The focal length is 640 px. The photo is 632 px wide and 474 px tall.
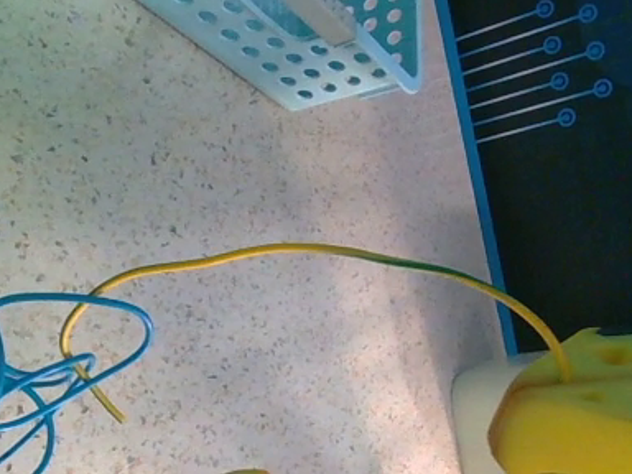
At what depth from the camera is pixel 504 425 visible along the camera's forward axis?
11.4 centimetres

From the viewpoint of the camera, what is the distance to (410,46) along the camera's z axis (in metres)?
0.350

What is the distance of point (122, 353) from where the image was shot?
25.9 centimetres

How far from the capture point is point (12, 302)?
0.226 meters

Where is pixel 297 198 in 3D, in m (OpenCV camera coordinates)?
(-0.010, -0.022, 0.375)

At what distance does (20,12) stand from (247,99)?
0.125m

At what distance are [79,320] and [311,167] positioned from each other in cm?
18.5

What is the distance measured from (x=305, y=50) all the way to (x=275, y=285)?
0.395 feet

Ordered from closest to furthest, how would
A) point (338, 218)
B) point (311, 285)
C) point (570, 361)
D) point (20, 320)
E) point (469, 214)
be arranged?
point (570, 361)
point (20, 320)
point (311, 285)
point (338, 218)
point (469, 214)

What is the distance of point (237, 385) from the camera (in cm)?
30.7

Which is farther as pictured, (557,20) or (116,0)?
(557,20)

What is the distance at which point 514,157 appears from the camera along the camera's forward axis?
65.1 cm

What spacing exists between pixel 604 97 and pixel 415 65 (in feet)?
1.121

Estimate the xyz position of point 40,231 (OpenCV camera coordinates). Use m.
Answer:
(-0.098, -0.002, 0.242)

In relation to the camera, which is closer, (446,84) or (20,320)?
(20,320)

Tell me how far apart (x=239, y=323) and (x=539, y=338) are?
1.411ft

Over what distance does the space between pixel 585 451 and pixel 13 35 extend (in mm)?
241

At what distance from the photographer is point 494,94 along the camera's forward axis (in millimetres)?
658

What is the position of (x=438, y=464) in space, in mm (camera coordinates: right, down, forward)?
(89, 166, 452)

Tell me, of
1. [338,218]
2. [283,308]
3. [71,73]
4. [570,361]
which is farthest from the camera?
[338,218]

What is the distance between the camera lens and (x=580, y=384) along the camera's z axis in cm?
11.6

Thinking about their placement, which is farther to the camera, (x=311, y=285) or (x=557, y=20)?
(x=557, y=20)

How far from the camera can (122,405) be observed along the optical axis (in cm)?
25.4
